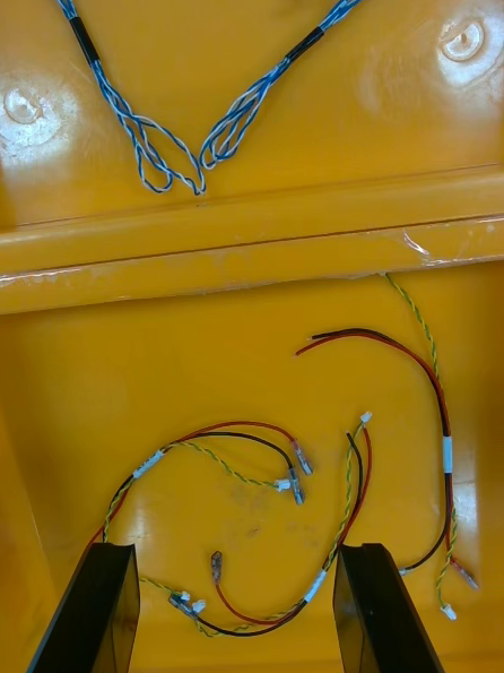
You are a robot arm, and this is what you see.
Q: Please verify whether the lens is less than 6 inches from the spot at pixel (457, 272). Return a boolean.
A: false
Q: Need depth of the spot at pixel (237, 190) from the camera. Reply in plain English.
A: About 8.7 inches from the camera.
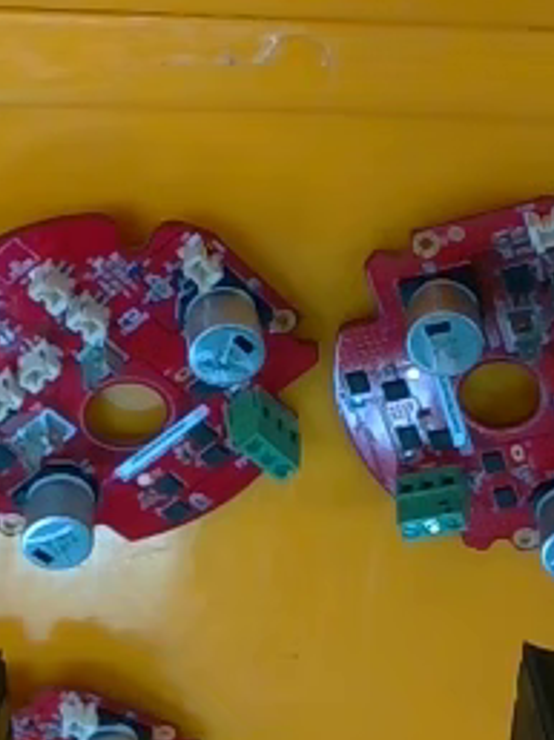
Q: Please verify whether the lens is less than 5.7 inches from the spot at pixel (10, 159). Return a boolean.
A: false
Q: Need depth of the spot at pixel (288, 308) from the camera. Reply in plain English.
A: About 10.0 inches from the camera.
